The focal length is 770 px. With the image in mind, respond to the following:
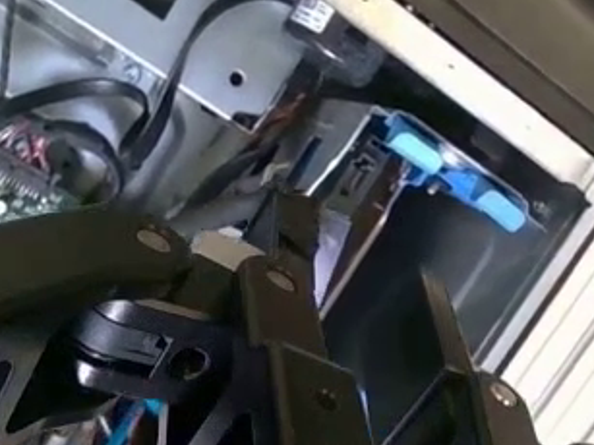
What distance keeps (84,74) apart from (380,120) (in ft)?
0.537

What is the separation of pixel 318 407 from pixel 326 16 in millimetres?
154

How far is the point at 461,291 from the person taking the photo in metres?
0.263

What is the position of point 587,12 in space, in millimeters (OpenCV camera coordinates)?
(77, -55, 207)

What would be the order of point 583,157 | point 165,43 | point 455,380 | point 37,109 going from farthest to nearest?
point 37,109, point 165,43, point 583,157, point 455,380

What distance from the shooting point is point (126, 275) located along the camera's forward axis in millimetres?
102

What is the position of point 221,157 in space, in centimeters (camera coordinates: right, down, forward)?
(-3.4, -2.9, 35.2)

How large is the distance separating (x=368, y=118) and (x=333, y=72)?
0.029 m

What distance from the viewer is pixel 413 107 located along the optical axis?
8.79 inches

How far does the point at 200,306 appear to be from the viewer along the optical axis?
11.1 cm

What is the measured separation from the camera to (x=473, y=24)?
19.9 cm

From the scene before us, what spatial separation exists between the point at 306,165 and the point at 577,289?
0.240 m

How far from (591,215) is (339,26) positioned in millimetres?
90

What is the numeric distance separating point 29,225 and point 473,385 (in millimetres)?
69

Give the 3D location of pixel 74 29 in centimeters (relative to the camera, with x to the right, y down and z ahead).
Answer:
(-9.1, -7.8, 32.7)

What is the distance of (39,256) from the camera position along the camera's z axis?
9.4 centimetres

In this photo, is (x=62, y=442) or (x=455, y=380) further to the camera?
(x=62, y=442)

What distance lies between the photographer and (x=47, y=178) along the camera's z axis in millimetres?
323

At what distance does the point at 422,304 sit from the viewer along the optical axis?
0.459ft

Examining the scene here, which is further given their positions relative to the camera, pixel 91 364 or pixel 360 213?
pixel 360 213

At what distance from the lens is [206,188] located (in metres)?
0.266

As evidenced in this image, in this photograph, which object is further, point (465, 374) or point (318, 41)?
point (318, 41)

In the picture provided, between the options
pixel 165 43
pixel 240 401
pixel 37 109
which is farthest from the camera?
pixel 37 109
